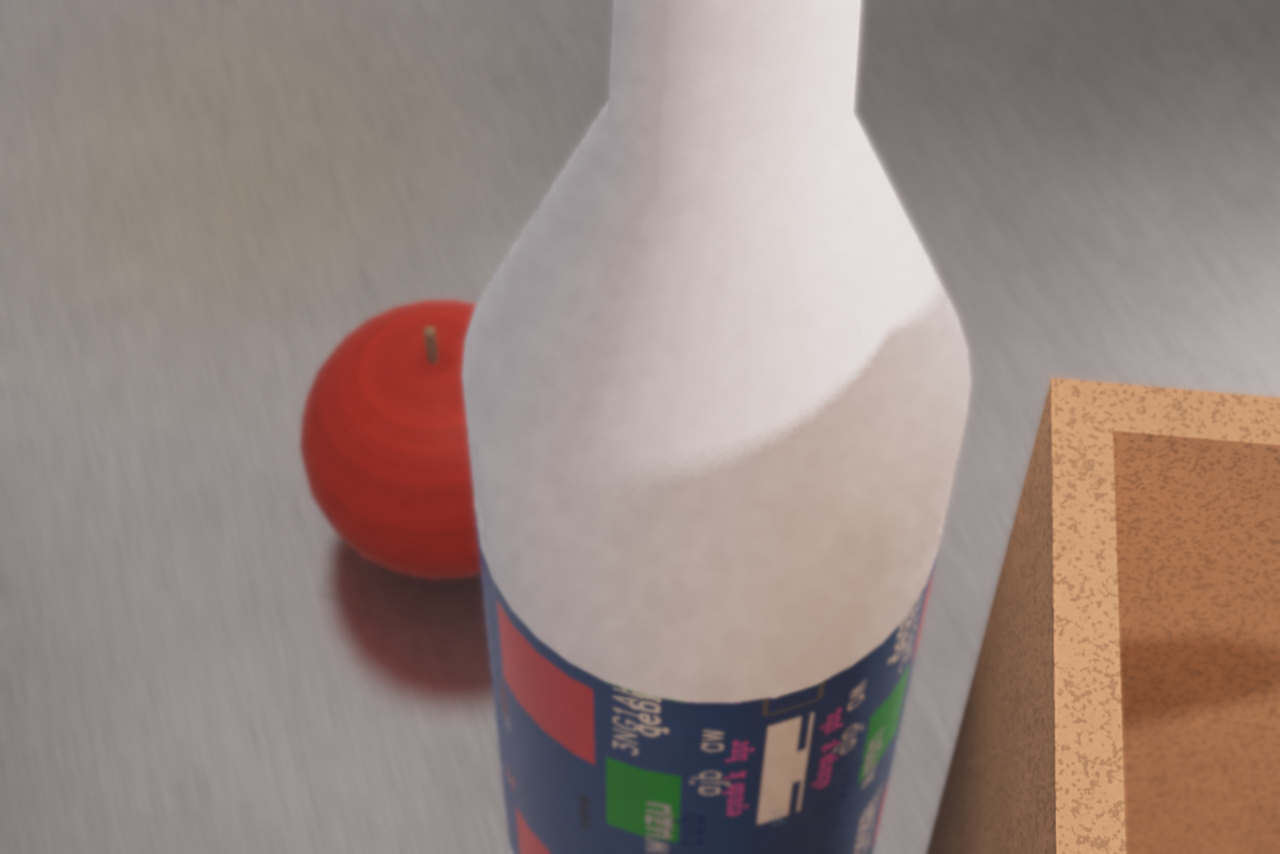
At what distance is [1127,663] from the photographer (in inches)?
12.42

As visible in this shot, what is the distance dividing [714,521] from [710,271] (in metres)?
0.04

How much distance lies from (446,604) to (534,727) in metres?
0.15

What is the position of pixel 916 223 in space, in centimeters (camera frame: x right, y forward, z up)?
(7.6, 58.5, 5.6)

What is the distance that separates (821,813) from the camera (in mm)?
370

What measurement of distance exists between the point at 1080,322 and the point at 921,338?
0.28m

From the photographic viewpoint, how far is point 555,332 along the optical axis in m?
0.29

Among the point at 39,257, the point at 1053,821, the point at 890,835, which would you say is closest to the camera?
the point at 1053,821

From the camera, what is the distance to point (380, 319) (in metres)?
0.49

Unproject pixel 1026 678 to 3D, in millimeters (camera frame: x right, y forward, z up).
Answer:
(49, 274, -32)

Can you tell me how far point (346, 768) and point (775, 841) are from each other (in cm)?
14.7

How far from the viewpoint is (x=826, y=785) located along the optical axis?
0.36 metres

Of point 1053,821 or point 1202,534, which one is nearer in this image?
point 1053,821

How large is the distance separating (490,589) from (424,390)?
0.446 feet

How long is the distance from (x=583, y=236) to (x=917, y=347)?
50 millimetres

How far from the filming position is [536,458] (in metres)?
0.30

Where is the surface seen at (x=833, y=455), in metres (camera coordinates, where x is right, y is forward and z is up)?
(0.026, 0.292, -0.004)

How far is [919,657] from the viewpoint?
0.50 metres

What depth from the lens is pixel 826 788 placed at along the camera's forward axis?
1.191ft

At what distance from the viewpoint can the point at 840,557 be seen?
30.1cm

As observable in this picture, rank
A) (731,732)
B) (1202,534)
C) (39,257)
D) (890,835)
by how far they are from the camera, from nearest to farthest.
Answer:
(1202,534), (731,732), (890,835), (39,257)

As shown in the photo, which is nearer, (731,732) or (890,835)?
(731,732)
